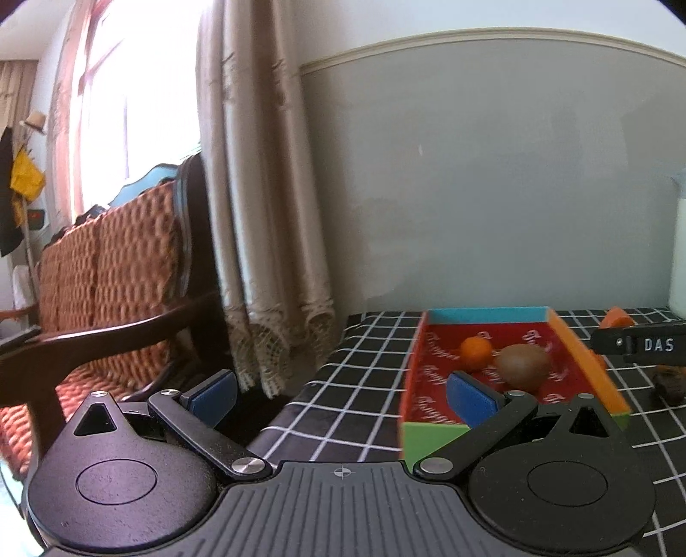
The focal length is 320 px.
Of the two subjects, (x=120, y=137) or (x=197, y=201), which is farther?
(x=120, y=137)

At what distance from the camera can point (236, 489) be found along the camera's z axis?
0.052 metres

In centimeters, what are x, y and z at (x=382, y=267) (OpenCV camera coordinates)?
(7.8, -5.6, 63.2)

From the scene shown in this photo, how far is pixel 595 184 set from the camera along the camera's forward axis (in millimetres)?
425

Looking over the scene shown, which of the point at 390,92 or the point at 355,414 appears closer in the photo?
the point at 355,414

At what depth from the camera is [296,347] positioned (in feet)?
2.173

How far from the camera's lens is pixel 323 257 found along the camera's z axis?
0.625 meters

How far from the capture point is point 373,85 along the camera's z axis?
1.786 ft

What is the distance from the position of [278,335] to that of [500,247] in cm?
44.2

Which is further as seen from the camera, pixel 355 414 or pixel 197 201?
pixel 197 201

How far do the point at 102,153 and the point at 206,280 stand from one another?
1.150 meters

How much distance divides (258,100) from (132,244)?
0.490 meters

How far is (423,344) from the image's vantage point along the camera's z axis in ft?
1.188

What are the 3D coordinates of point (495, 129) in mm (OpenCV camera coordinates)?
(279, -303, 480)

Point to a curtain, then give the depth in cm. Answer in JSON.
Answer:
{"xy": [257, 193], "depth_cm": 54.2}

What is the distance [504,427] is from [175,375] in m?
0.686

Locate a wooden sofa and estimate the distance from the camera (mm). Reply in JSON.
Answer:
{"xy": [106, 274], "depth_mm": 775}

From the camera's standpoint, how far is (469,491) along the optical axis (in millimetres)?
51

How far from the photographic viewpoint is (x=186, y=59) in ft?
2.583

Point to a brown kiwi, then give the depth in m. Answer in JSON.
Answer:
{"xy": [523, 364], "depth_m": 0.270}

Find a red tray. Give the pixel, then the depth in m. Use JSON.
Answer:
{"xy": [433, 377], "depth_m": 0.345}
